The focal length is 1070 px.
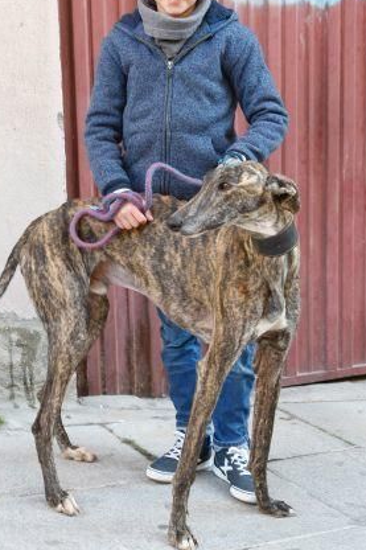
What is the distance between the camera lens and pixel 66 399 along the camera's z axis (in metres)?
5.46

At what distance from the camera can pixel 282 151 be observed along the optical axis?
5744 mm

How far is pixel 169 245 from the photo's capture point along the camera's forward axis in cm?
402

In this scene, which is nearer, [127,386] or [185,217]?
[185,217]

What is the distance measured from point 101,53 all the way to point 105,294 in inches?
39.2

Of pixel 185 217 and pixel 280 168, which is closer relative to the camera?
pixel 185 217

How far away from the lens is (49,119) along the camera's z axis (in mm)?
5136

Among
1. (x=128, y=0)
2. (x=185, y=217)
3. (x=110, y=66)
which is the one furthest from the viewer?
(x=128, y=0)

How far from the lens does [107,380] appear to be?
5.64 m

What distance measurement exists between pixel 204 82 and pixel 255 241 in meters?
0.72

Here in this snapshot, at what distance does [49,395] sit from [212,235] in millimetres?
905

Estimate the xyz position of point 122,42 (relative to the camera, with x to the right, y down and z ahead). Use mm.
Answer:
(-237, -902, 4131)

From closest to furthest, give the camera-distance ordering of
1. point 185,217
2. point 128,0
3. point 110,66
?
1. point 185,217
2. point 110,66
3. point 128,0

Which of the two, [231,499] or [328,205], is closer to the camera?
[231,499]

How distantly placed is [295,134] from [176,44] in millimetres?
1819

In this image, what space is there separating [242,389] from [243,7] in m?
2.18

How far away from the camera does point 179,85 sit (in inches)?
160

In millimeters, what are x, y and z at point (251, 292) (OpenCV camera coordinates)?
(243, 63, 3787)

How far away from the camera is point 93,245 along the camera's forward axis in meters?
4.05

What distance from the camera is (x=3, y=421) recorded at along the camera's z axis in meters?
5.06

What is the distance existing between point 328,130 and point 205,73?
6.28ft

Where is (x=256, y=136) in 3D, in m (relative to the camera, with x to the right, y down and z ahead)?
(0.28, -0.51, 3.96)

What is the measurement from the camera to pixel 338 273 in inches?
237
